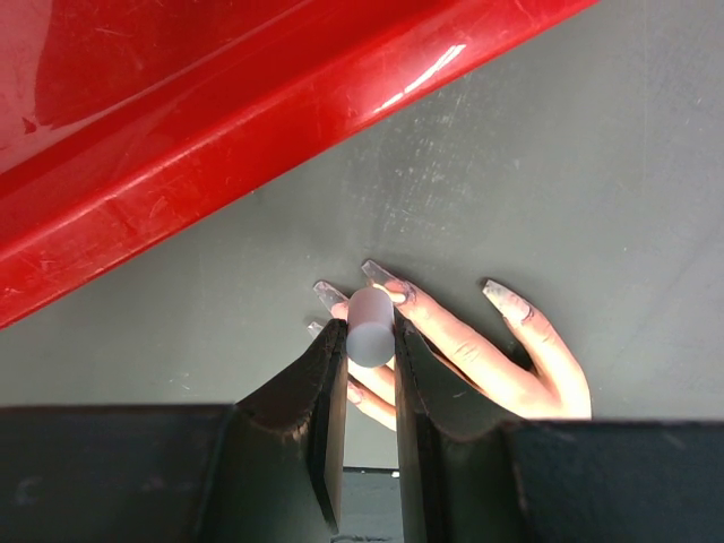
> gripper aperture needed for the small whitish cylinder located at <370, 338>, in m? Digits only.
0.013
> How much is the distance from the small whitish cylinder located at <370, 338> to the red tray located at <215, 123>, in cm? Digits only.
8.0
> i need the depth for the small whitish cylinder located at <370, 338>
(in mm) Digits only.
135
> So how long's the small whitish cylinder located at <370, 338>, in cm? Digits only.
2.7
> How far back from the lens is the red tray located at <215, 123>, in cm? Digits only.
7.5
